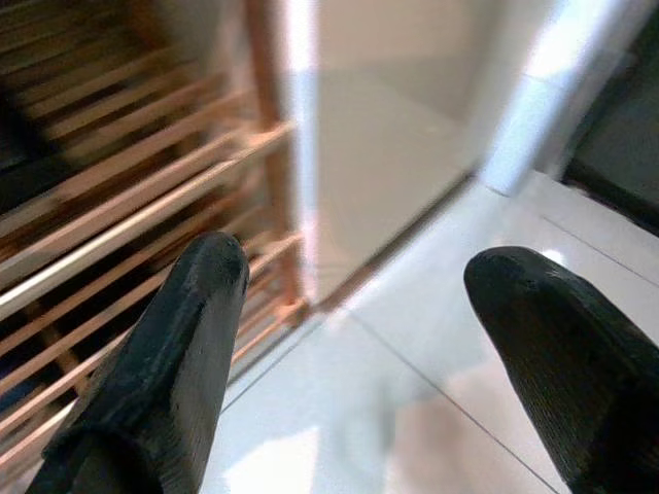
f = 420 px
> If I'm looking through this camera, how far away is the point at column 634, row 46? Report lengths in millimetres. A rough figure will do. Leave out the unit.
812
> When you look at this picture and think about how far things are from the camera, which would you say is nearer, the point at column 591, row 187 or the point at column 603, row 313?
point at column 603, row 313
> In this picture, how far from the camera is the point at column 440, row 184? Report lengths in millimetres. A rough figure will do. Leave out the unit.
898
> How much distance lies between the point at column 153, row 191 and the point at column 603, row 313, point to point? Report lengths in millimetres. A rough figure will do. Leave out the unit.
373
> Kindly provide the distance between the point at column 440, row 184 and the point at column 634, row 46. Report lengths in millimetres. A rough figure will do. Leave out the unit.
448
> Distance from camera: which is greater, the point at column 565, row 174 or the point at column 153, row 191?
point at column 565, row 174
